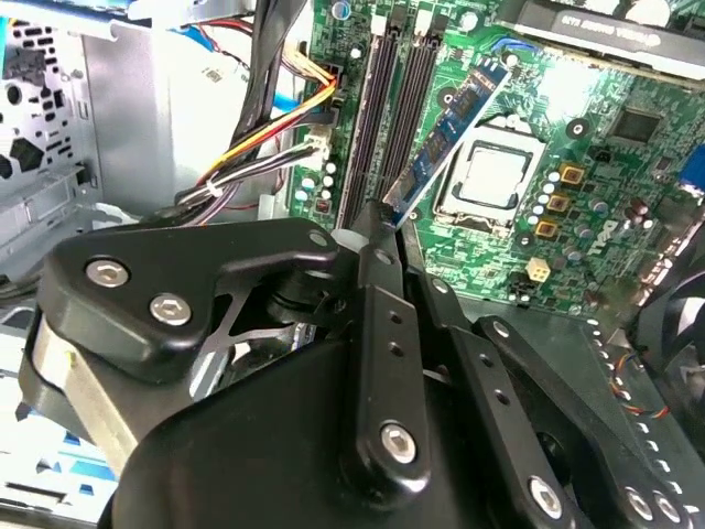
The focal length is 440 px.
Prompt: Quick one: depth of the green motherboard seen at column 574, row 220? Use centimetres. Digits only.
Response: 27.4

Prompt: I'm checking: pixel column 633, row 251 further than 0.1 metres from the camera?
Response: Yes.

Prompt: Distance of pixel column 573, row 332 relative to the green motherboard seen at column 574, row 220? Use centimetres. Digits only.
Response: 8.6

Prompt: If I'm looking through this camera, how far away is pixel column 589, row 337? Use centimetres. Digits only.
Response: 30.8

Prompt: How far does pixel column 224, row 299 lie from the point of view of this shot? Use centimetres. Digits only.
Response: 9.9

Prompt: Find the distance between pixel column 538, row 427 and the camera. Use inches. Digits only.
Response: 4.0

